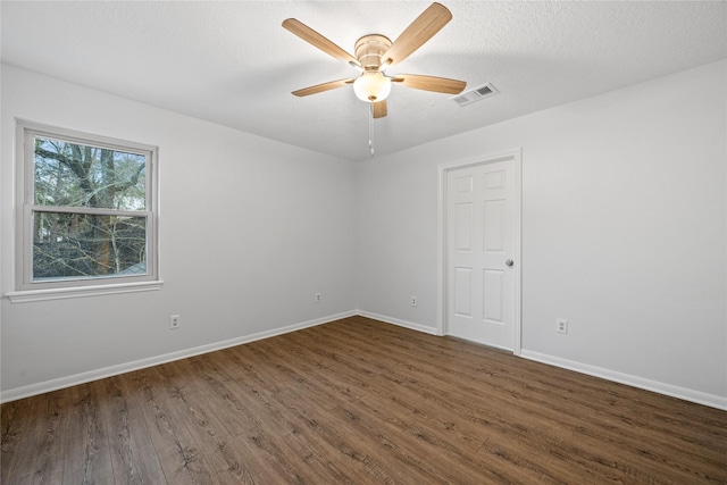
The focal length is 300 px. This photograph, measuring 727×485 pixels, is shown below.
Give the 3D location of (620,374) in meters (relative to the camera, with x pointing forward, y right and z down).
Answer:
(2.51, 2.16, 1.11)

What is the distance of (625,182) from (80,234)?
4665 millimetres

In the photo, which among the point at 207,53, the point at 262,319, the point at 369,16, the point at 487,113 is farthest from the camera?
the point at 262,319

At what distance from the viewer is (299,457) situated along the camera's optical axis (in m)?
1.68

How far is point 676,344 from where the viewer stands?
2279mm

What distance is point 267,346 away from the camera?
3381 mm

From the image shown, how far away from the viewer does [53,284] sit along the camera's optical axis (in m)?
2.45

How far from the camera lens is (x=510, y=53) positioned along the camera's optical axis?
80.3 inches

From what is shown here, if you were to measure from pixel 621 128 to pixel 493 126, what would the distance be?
111 centimetres

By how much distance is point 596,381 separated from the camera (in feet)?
8.32

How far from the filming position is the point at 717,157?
2.13 m

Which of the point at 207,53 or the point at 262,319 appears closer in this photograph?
the point at 207,53

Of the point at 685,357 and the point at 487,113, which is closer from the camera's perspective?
the point at 685,357

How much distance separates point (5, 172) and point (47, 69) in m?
0.83

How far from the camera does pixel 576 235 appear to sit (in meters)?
2.74

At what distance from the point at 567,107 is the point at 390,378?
298cm

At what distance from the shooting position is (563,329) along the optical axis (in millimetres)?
2814

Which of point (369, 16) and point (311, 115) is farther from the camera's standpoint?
point (311, 115)

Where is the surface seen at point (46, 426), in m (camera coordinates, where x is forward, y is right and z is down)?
(1.93, -2.05, 1.19)

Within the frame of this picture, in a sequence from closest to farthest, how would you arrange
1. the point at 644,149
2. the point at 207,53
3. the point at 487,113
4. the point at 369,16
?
the point at 369,16 → the point at 207,53 → the point at 644,149 → the point at 487,113

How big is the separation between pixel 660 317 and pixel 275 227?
12.6 feet

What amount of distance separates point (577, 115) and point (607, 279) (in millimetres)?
1502

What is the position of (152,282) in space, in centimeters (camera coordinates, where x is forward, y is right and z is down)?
(288, -203, 38)
